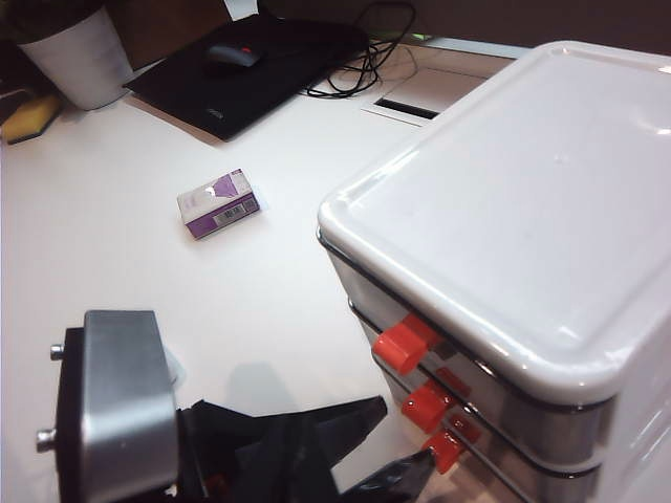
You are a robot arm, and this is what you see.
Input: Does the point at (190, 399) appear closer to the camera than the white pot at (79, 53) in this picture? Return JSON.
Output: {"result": true}
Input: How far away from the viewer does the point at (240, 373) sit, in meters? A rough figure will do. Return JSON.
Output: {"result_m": 0.36}
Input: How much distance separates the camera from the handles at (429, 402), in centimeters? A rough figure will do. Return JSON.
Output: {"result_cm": 22}
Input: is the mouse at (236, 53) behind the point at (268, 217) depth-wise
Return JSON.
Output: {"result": true}
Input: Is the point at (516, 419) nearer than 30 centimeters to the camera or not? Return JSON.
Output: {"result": true}
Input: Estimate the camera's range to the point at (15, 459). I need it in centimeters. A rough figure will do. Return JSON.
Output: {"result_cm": 36}
